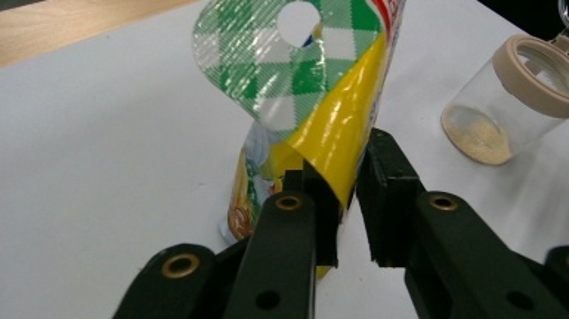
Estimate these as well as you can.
Prompt: Is the jar more than 20cm in width?
Response: no

Prompt: please estimate depth for the jar
Response: The camera is 23.8cm from the jar.

